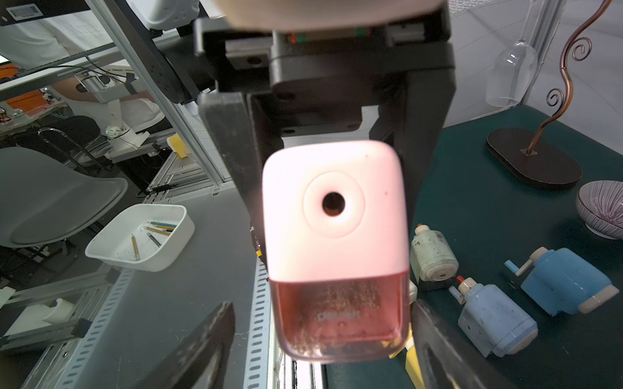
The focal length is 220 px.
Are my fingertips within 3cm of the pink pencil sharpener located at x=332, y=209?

nope

